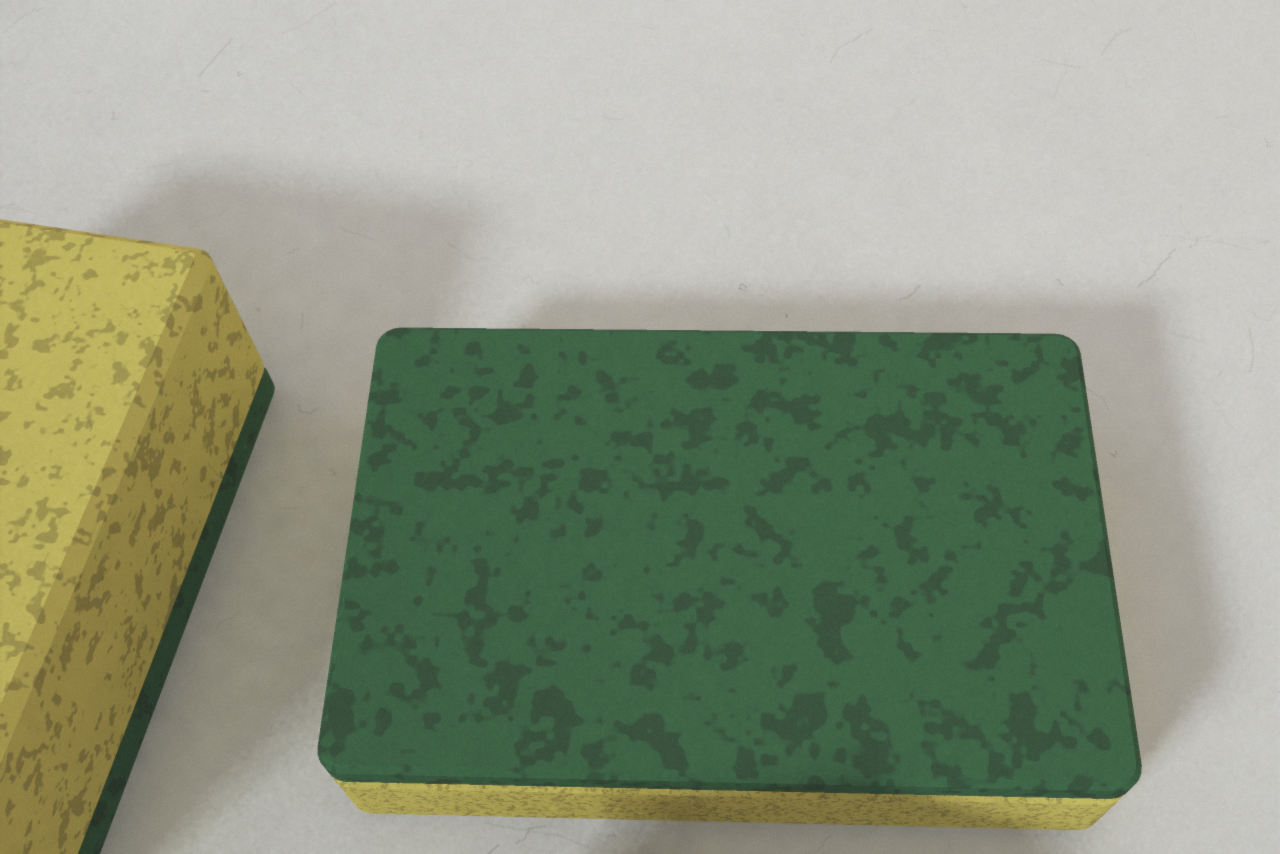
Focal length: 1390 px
Give me the depth of the sponge located at [730, 582]. Answer in a sentence.
The camera sees the sponge located at [730, 582] at a depth of 0.196 metres.
Give me the depth of point [101, 774]. Answer in a sentence.
The camera sees point [101, 774] at a depth of 0.200 metres.
Give me the depth of point [594, 96]. Answer in a sentence.
The camera sees point [594, 96] at a depth of 0.274 metres.
Give me the depth of point [643, 763]. Answer in a sentence.
The camera sees point [643, 763] at a depth of 0.184 metres.
